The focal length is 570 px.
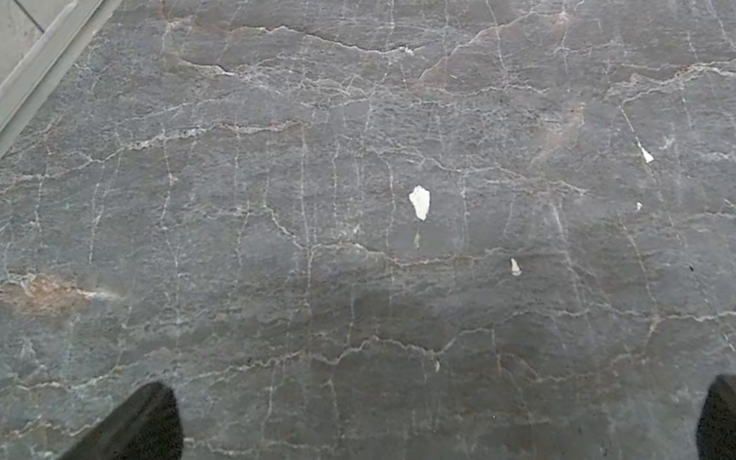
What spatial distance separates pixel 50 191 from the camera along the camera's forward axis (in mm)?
206

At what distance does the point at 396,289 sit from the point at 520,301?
1.36 inches

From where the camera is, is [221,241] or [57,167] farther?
[57,167]

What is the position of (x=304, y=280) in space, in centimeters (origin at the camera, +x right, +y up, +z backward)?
(-1.7, -1.2, -17.6)

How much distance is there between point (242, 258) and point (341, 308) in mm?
35

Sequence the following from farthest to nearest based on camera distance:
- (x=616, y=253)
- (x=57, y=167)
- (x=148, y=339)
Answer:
(x=57, y=167) → (x=148, y=339) → (x=616, y=253)

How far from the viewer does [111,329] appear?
182 millimetres

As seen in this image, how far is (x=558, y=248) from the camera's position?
16.3 cm

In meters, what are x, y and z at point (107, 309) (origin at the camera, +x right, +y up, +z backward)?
(-0.074, -0.019, -0.185)

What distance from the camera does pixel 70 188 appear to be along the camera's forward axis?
8.08 inches

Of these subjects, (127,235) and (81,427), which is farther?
(127,235)

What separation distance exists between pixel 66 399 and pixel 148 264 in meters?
0.036

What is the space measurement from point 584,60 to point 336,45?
0.297 ft

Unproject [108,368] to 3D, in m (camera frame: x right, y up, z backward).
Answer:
(-0.069, -0.032, -0.178)

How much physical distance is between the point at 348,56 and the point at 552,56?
0.074 meters

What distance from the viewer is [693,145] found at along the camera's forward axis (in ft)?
0.542

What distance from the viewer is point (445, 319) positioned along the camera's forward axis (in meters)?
0.163

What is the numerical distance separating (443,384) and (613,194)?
7.0 cm

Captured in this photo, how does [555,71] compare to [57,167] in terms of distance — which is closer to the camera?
[555,71]

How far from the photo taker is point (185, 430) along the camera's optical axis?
167mm

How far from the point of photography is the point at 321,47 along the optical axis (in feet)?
0.688

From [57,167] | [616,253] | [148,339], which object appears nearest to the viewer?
[616,253]

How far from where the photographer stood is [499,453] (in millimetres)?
148
